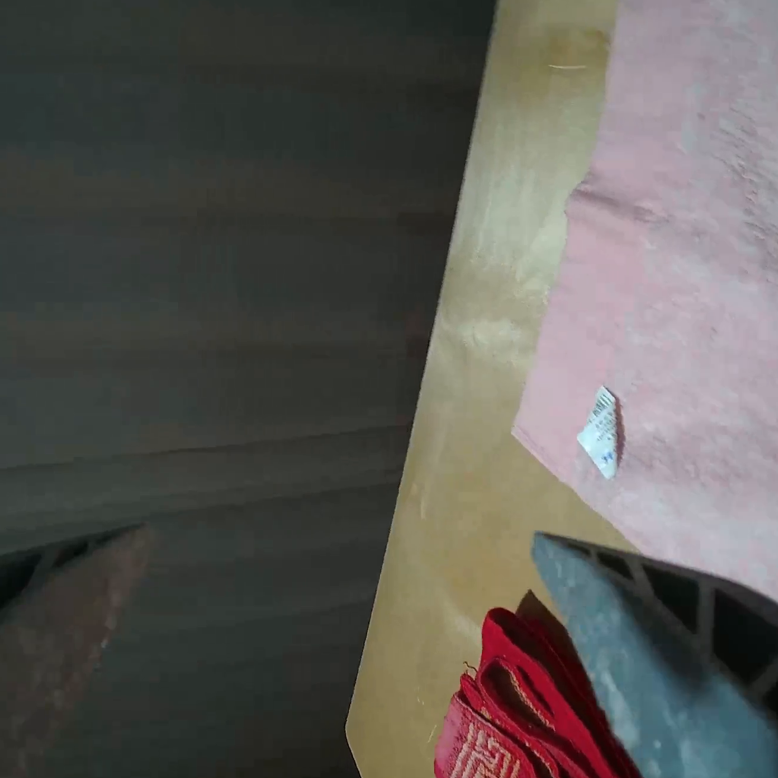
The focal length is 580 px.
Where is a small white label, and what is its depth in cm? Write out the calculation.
Position in the image: (599, 437)
Edges: (596, 466), (598, 391)
Size in the image = sqrt((598 - 596)^2 + (466 - 391)^2) = 75 px
Real size ≈ 4.0 cm
Distance from the camera = focal length * real size / size in the image = 580 * 4.0 / 75 = 30.9 cm
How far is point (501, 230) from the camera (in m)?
0.373
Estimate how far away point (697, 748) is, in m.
0.063
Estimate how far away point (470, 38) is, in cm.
88.0
